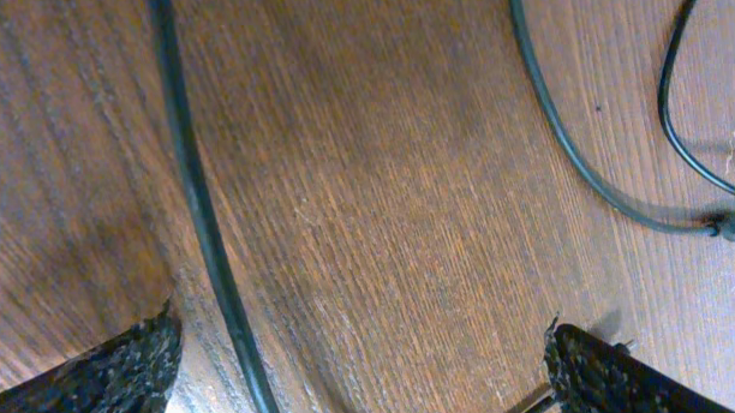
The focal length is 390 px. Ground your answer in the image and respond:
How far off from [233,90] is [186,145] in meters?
0.018

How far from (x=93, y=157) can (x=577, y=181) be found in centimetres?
15.8

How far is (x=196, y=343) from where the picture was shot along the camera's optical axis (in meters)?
0.103

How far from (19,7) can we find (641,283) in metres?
0.235

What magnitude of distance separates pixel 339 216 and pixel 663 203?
158 millimetres

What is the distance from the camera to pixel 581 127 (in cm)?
14.8

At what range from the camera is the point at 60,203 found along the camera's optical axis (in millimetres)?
86

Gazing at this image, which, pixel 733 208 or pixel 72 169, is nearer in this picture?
pixel 72 169

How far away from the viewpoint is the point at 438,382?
139mm

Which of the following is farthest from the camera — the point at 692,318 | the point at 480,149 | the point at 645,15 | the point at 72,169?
the point at 692,318

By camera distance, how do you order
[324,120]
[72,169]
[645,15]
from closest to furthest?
[72,169] < [324,120] < [645,15]

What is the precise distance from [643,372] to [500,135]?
84mm

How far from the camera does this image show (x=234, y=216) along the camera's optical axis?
0.102 meters

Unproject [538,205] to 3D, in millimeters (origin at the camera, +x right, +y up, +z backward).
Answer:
(64, 0, -145)

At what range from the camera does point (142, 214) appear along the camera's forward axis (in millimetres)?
93

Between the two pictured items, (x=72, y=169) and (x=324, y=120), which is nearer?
(x=72, y=169)

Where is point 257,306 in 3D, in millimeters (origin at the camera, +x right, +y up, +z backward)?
(-30, -28, -108)

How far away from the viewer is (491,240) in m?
0.139

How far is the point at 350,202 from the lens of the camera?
0.376 ft

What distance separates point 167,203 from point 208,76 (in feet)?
0.107

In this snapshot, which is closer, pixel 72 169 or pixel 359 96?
pixel 72 169

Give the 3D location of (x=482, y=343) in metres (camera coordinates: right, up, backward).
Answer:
(0.043, -0.051, -0.144)

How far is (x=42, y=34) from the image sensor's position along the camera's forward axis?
0.081 m
